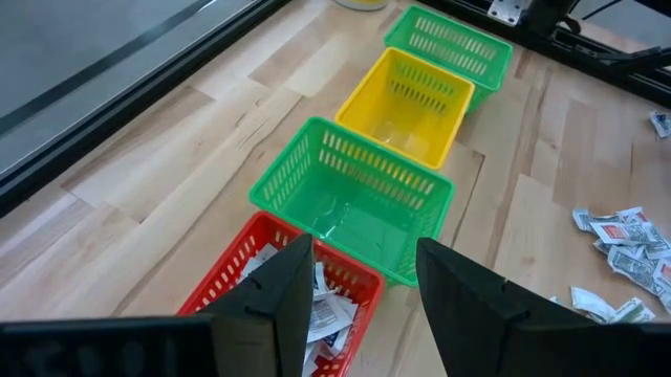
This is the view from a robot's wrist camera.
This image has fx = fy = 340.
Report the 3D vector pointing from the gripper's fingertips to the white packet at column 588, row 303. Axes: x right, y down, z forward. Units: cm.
(22.9, 8.8, 21.2)
